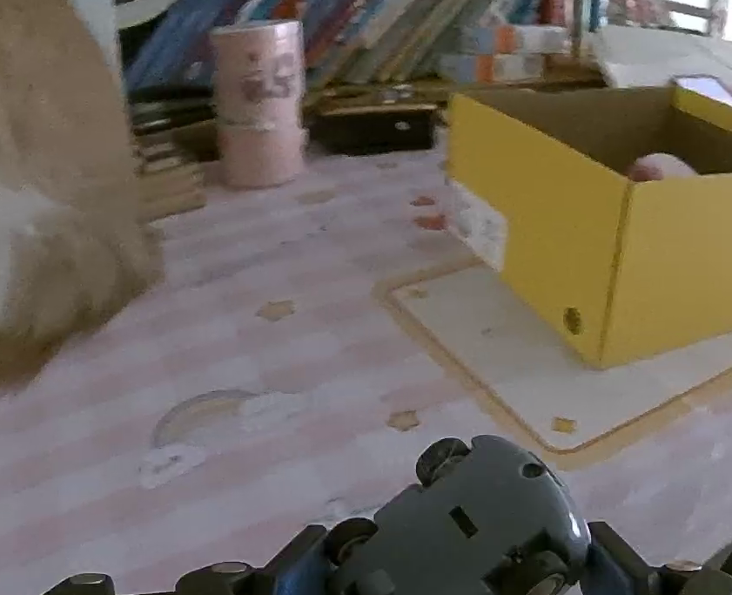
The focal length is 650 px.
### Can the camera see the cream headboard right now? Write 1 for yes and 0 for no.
0

### If you measured from the camera, how much farther would the surface at (76, 123) be than the surface at (433, 572)?
29.2 centimeters

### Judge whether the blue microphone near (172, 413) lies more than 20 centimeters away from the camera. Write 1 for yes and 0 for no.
The camera can't see the blue microphone from here.

### How far away does the pink cylinder sit from the point where this was shot?
61.5 centimeters

### Give the pixel coordinates of the open yellow box.
(721, 250)

### Depth-wise, the surface at (553, 133) or the pink checked table near (285, 389): which comes first?
the pink checked table near (285, 389)

### Please report the distance between the lens and the surface at (156, 365).
40.0 centimeters

